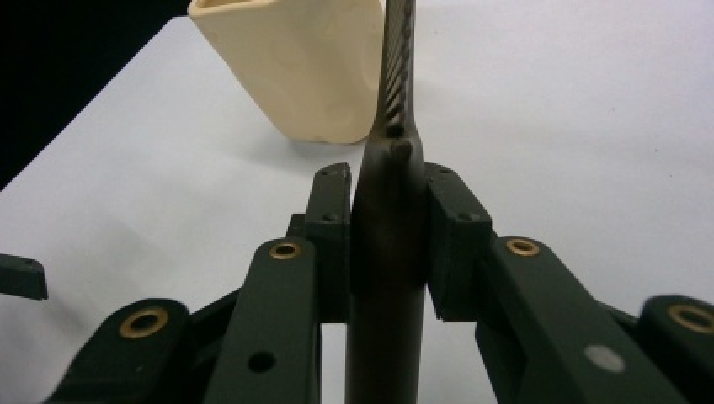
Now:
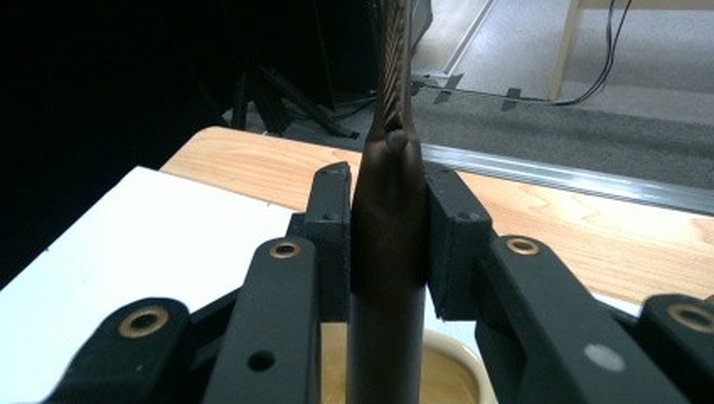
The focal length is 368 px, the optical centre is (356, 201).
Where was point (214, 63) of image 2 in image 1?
out of view
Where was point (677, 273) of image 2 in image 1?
out of view
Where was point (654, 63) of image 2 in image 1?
out of view
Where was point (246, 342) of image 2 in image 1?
on the gripper
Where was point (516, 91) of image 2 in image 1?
out of view
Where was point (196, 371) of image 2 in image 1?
on the gripper
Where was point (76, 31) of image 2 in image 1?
out of view
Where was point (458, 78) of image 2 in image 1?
out of view
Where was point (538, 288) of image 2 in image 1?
on the gripper
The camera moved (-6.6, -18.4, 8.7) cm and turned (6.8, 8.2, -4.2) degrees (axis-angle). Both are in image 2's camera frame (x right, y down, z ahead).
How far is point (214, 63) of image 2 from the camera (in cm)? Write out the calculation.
Match in image 1: out of view, so can't triangulate
Depth ≈ 120.5 cm
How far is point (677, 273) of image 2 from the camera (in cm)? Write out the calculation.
Match in image 1: out of view, so can't triangulate
Depth ≈ 25.1 cm
